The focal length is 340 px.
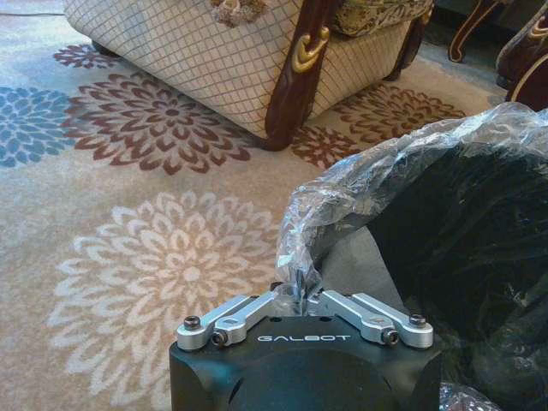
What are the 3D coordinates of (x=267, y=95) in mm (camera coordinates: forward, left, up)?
(792, 22, 270)

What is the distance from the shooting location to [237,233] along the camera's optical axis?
71.3 cm

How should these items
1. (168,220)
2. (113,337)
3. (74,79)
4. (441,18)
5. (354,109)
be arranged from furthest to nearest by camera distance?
(441,18), (354,109), (74,79), (168,220), (113,337)

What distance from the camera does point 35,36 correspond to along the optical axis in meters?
1.227

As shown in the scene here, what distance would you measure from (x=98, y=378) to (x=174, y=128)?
0.666m

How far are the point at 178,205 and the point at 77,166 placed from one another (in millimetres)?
263

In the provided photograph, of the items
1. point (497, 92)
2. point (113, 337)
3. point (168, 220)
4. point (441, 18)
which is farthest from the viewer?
point (441, 18)

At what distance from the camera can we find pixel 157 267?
2.039 feet

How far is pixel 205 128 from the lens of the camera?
97.1 cm

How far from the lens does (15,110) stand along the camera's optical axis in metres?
0.886

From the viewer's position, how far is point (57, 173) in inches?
29.46

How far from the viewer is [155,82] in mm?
1114

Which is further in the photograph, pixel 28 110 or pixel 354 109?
pixel 354 109

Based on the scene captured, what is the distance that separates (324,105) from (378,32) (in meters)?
0.296

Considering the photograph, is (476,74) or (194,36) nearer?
(194,36)

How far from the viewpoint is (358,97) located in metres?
1.289

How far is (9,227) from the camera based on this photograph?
62.8 centimetres

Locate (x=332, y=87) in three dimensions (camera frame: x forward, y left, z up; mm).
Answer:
(1007, -166, 367)

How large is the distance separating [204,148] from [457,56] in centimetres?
164.6

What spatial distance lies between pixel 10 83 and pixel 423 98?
4.724 ft

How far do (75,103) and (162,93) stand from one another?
0.812 ft

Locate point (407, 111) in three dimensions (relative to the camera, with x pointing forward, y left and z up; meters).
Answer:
(1.274, -0.491, 0.374)

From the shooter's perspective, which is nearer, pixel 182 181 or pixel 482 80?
pixel 182 181
